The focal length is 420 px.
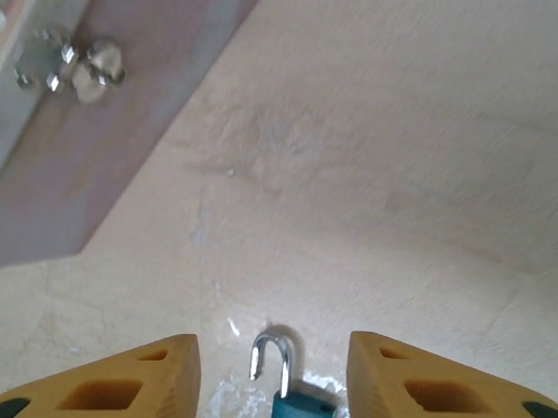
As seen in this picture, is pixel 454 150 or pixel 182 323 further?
pixel 182 323

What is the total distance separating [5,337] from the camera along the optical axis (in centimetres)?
26.6

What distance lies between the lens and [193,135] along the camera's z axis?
19.3cm

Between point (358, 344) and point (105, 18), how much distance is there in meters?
0.12

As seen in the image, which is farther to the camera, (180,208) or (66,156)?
(180,208)

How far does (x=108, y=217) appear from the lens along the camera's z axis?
0.22 metres

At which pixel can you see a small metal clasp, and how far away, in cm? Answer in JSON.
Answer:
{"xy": [67, 65], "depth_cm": 13.2}

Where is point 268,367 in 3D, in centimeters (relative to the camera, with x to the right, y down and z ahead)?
(-0.5, 6.8, 18.2)

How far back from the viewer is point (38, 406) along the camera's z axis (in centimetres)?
6.3

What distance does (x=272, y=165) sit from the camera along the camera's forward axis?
0.18 metres

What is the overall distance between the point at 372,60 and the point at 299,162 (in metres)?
0.05

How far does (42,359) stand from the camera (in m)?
0.25

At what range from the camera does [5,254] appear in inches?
7.48

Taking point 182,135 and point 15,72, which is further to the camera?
point 182,135

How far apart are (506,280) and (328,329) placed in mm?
67

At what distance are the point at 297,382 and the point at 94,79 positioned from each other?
0.14m

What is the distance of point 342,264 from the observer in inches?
6.48

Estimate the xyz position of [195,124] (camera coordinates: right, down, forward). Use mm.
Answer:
(-38, -39, 192)
